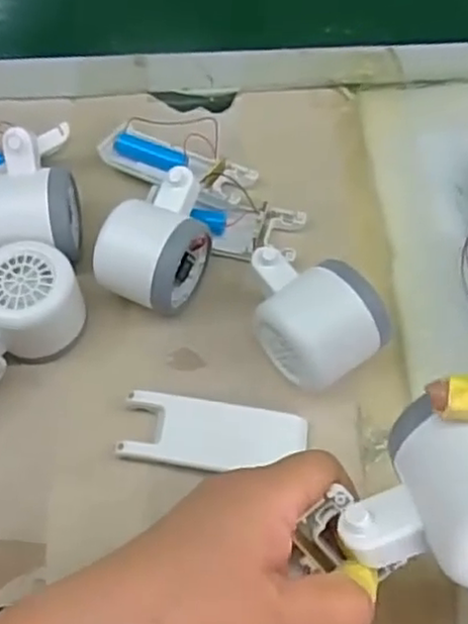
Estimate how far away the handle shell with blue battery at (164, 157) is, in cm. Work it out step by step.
Opposite edges: (100, 142), (242, 193)
Actual size ≈ 10.2 cm
Size in the image = √((242 − 100)² + (193 − 142)²) = 151 px
Focal length ≈ 690 px
Depth = focal length × actual size / size in the image = 690 × 10.2 / 151 = 46.6 cm
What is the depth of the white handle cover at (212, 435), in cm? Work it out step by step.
Opposite edges: (127, 404), (308, 433)
Actual size ≈ 10.2 cm
Size in the image = √((308 − 127)² + (433 − 404)²) = 183 px
Depth = focal length × actual size / size in the image = 690 × 10.2 / 183 = 38.5 cm
